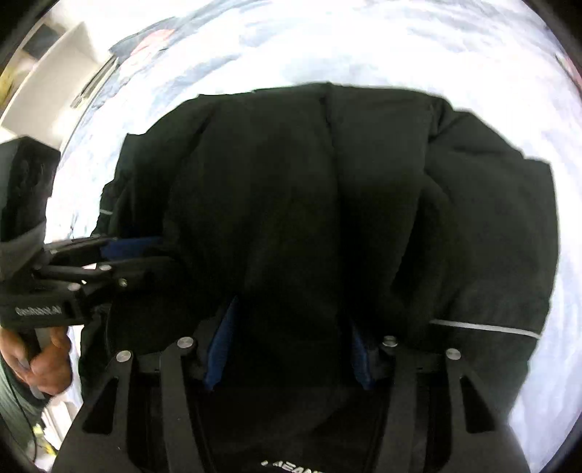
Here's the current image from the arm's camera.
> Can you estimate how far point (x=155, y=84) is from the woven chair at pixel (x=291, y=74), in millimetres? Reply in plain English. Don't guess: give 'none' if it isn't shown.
none
